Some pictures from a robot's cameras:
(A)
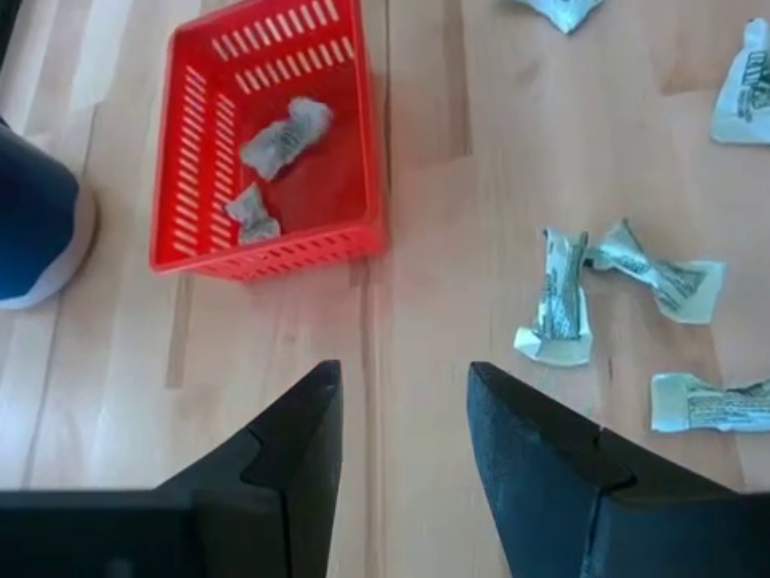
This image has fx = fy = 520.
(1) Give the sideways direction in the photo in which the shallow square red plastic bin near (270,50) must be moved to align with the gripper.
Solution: right
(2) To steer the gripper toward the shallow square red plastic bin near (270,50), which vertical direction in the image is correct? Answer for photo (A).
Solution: up
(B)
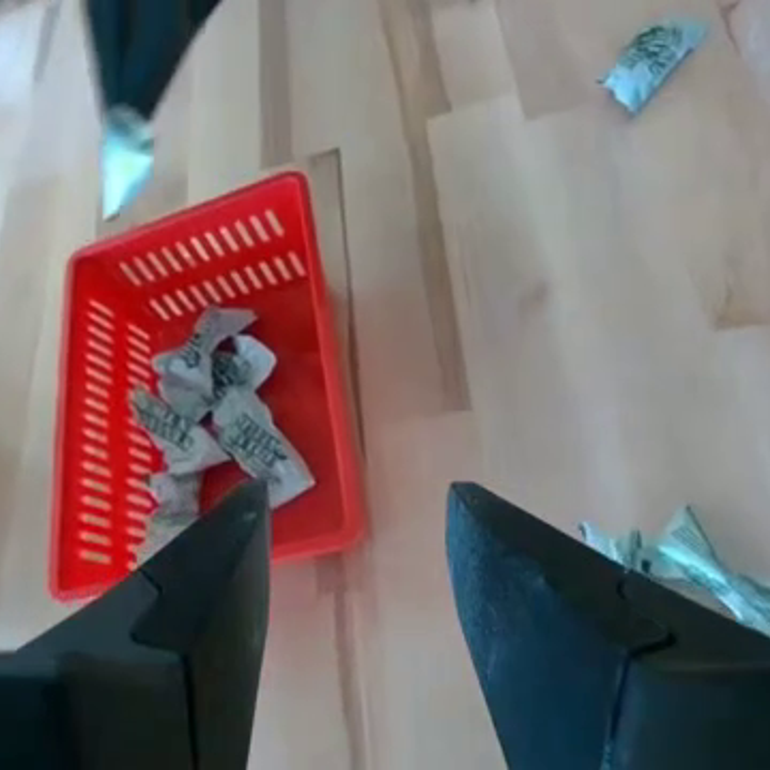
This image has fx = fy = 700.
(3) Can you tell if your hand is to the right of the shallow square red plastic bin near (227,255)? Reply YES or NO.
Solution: YES
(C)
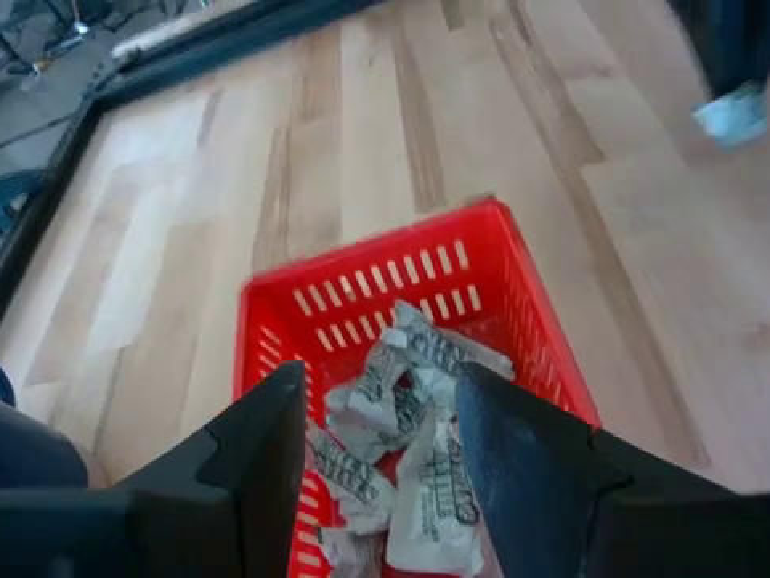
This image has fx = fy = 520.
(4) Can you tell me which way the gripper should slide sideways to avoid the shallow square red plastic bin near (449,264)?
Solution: left
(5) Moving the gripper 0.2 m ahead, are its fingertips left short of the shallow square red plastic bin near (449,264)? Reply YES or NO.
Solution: NO
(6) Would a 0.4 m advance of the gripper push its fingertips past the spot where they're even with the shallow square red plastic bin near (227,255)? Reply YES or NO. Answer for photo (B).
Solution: YES
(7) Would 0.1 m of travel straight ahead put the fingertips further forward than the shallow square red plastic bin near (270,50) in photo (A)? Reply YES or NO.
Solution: NO
